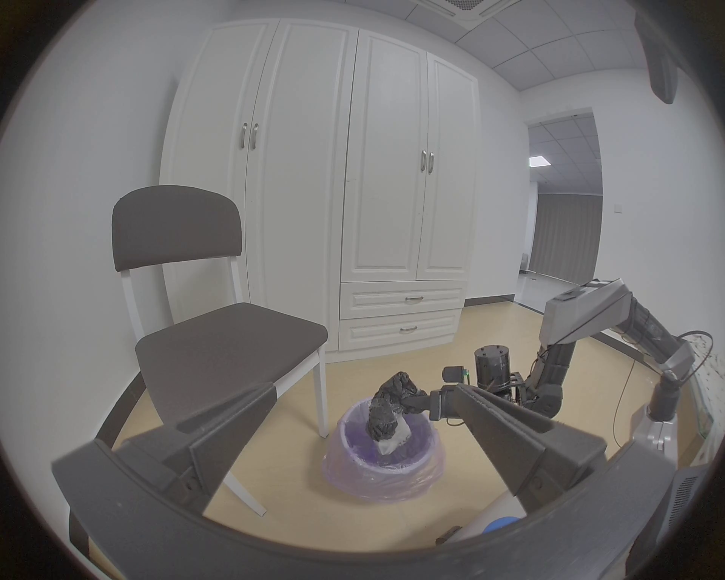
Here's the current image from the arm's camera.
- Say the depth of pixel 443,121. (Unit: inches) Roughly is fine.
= 31
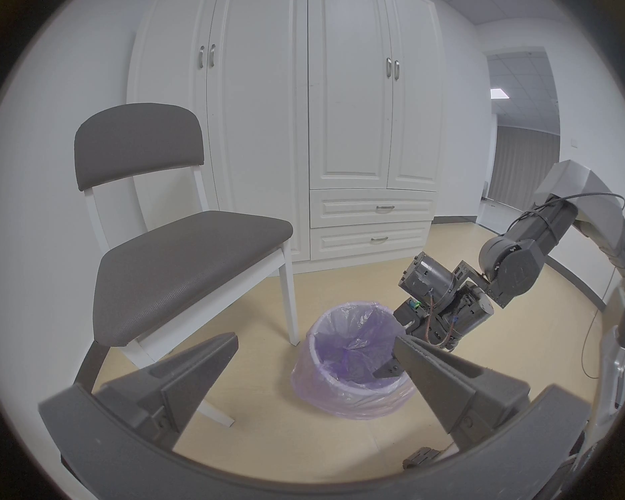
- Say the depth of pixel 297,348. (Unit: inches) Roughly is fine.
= 22
